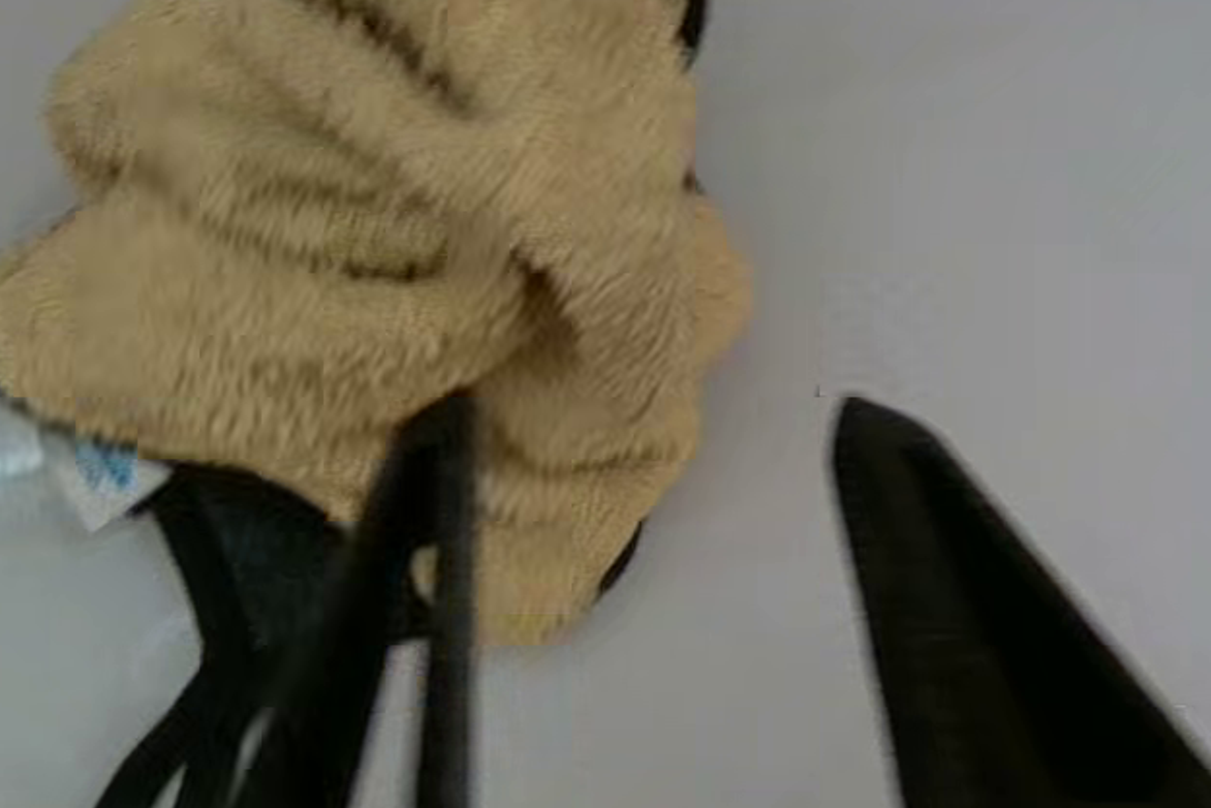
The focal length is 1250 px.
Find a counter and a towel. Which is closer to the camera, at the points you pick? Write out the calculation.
Counter: at (1076, 165), depth ~ 25.4 cm
Towel: at (388, 214), depth ~ 16.9 cm
Compare the depths: 16.9 < 25.4
Answer: towel
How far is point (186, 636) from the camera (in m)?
0.234
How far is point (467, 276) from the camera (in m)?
0.168
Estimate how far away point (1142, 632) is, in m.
0.240
